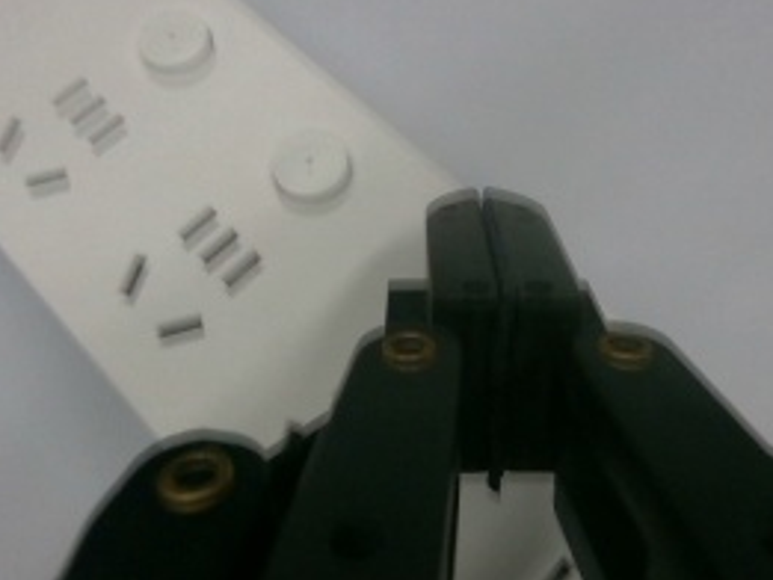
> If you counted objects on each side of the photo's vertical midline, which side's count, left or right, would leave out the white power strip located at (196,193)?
Right
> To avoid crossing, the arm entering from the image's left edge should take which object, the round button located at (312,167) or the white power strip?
The white power strip
